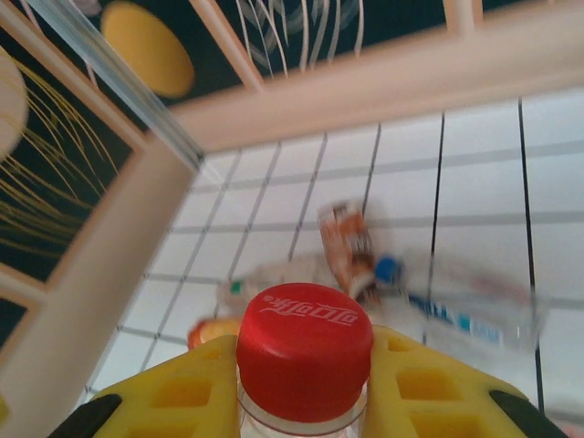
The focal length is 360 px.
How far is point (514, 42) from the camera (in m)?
0.476
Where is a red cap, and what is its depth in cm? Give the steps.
Position in the image: (303, 348)
Edges: (236, 353), (371, 365)
Size in pixels = sqrt((371 - 236)^2 + (365 - 353)^2) = 136 px
Real size: about 2.9 cm
Depth = focal length * real size / size in pixels = 360 * 2.9 / 136 = 7.7 cm
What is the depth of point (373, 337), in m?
0.079
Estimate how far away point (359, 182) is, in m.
0.552
